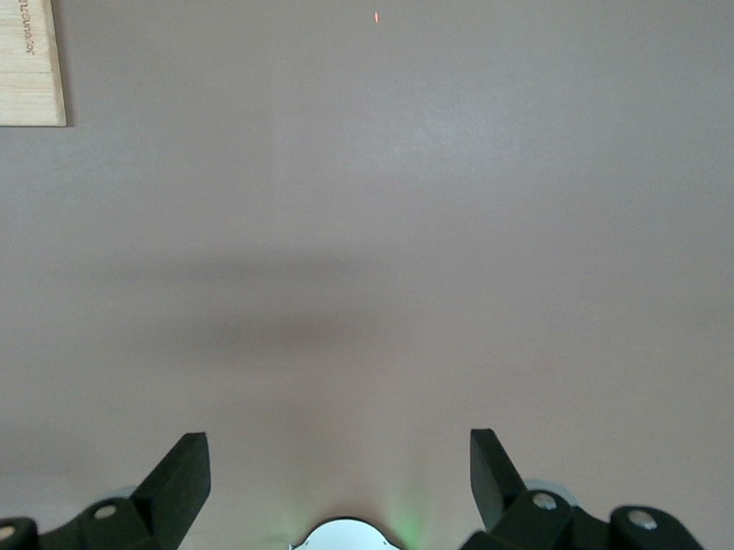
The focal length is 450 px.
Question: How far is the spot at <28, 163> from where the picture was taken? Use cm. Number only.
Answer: 59.8

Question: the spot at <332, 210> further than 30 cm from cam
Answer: Yes.

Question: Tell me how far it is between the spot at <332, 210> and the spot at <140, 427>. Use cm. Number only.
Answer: 45.1

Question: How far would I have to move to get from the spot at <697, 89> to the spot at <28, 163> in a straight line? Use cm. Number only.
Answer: 90.2

